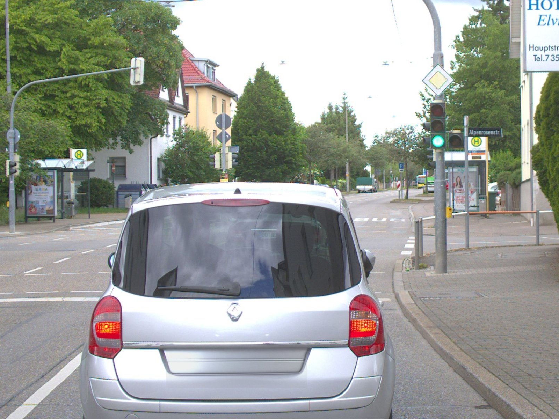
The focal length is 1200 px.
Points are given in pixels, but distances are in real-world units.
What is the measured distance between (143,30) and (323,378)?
2624 inches

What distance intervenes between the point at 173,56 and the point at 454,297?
53303 mm

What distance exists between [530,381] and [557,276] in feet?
34.2

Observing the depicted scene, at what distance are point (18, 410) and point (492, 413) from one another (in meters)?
3.33

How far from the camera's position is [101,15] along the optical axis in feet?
218

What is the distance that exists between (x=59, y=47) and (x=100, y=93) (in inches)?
127

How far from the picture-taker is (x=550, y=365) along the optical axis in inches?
389

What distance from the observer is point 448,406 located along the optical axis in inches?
337

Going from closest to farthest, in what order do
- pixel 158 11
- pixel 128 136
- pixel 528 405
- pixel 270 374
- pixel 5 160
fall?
1. pixel 270 374
2. pixel 528 405
3. pixel 5 160
4. pixel 158 11
5. pixel 128 136

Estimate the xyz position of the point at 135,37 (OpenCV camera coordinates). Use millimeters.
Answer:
(-8021, -9533, 66696)

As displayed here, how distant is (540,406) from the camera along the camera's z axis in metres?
8.10

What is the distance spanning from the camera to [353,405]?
19.2 ft

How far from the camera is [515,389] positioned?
28.4 feet

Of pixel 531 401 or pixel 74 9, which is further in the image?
pixel 74 9

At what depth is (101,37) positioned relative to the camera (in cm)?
6341

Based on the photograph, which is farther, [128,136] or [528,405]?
[128,136]

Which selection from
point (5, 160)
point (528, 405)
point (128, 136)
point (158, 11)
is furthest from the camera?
point (128, 136)

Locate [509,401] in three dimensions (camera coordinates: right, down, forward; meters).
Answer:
(1.59, 1.32, 8.29)

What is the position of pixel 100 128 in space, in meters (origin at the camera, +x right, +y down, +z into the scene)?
(-9.51, -4.29, 63.74)

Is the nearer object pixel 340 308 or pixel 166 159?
pixel 340 308

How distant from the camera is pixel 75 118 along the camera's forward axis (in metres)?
50.8

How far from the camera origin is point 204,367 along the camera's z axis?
5.85 m

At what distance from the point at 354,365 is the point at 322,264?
54cm
